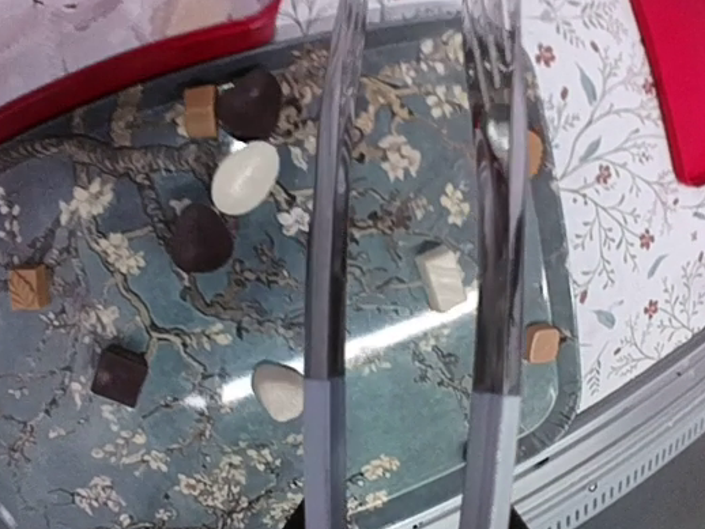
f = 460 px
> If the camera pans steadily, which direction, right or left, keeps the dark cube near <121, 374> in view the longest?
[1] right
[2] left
[2] left
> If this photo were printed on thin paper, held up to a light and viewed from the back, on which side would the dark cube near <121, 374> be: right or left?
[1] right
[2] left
[1] right
